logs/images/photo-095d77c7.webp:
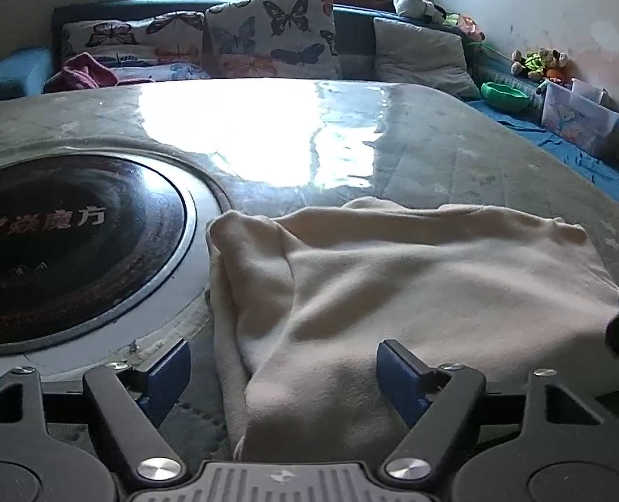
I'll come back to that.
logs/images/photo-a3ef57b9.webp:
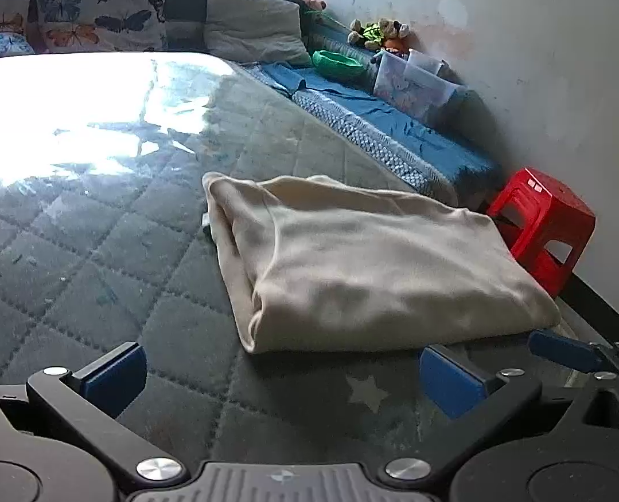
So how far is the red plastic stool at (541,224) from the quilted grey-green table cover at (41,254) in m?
Approximately 1.477 metres.
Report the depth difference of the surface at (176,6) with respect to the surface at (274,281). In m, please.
The surface at (176,6) sits 1.514 metres further back.
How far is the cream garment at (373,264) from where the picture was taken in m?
The cream garment at (373,264) sits about 0.326 metres away.
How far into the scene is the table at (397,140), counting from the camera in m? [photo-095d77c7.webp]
The table at (397,140) sits about 0.457 metres away.
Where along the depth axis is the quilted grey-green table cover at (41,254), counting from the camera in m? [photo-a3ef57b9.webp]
The camera is 0.219 metres from the quilted grey-green table cover at (41,254).
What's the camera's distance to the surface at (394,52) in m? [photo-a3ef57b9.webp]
It's 2.024 metres away.
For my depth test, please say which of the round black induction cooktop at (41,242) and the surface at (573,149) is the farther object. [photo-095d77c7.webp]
I think the surface at (573,149).
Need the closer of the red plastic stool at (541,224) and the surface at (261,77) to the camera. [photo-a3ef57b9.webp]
That's the red plastic stool at (541,224).
